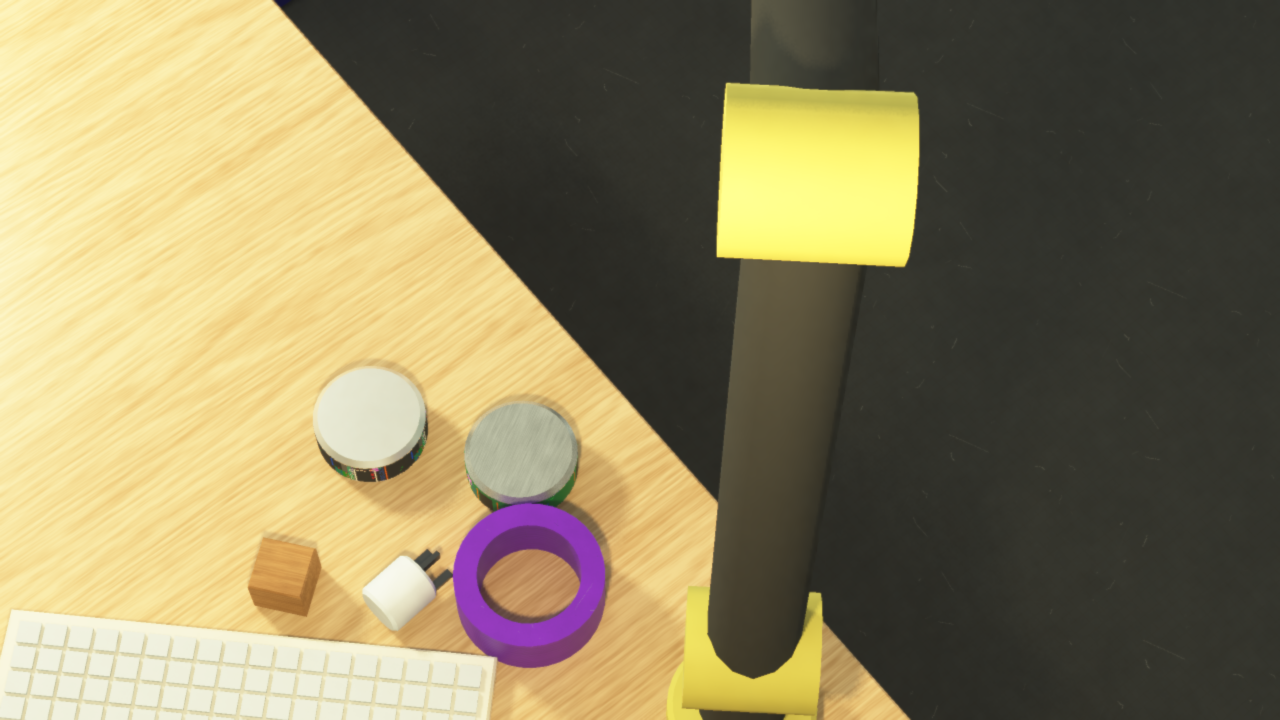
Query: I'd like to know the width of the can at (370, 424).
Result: 0.08 m
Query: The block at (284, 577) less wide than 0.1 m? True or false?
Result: True
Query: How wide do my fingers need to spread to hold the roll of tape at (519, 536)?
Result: 0.11 m
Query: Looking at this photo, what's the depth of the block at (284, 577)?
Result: 1.71 m
